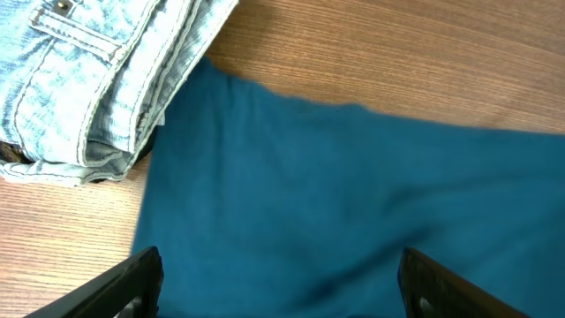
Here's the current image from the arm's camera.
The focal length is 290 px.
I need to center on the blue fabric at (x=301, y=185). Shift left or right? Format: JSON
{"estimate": "right"}
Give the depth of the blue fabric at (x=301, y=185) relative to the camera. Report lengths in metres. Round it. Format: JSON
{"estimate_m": 0.25}
